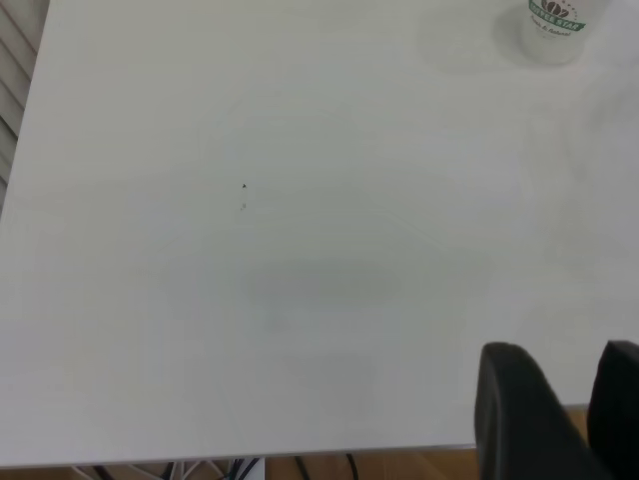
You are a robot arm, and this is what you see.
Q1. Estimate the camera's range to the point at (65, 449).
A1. Roughly 468 millimetres

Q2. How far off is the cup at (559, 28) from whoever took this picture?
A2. Roughly 560 millimetres

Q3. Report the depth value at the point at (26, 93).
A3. Roughly 633 millimetres

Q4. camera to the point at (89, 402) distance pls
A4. Roughly 482 millimetres

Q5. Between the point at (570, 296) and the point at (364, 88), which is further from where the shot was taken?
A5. The point at (364, 88)

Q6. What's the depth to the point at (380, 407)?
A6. Roughly 474 millimetres

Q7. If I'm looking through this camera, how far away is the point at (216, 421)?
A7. Roughly 473 millimetres

